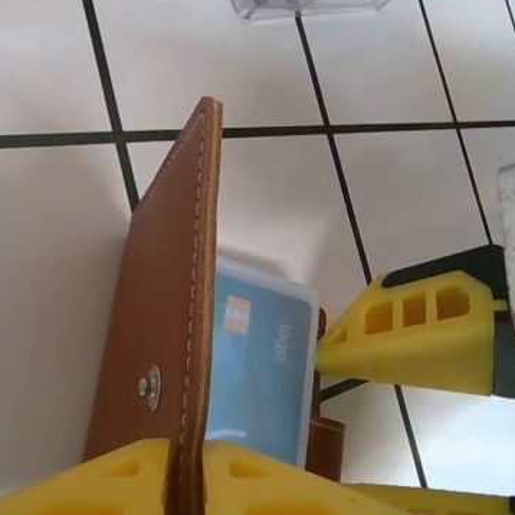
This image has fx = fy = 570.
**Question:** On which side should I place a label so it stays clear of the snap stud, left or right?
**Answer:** Right

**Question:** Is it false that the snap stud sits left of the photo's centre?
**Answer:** No

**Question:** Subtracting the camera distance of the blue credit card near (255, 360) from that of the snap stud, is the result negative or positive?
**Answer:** Negative

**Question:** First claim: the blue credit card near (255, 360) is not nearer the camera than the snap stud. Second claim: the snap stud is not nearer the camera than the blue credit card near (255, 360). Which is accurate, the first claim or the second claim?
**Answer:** The first claim

